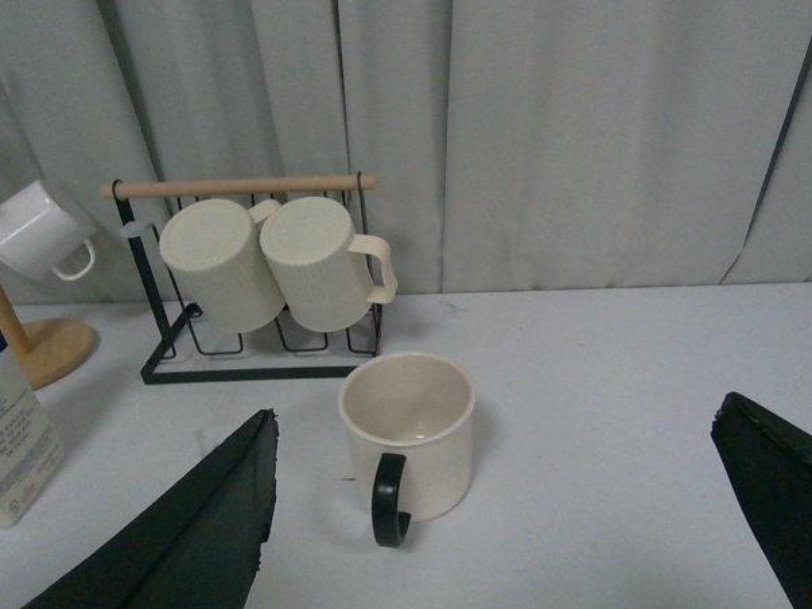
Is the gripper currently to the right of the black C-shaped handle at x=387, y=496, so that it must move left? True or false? True
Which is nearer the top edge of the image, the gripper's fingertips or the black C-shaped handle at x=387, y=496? The gripper's fingertips
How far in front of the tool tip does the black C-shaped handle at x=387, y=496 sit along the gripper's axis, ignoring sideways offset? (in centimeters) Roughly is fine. 14
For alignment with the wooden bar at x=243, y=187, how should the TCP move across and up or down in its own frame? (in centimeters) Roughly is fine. left 18 / down 9
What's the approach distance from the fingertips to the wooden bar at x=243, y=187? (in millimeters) 389
